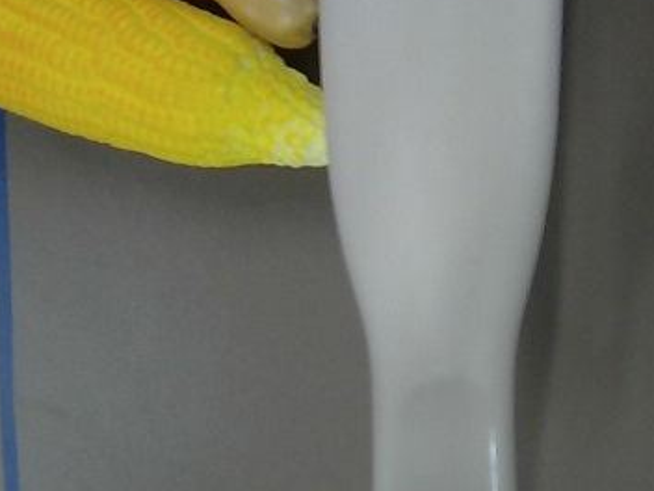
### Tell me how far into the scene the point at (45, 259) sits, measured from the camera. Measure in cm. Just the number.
33.1

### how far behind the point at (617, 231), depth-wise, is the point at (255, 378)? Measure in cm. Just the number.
7.7

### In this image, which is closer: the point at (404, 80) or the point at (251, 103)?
point at (404, 80)

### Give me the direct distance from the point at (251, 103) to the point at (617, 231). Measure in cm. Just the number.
9.5

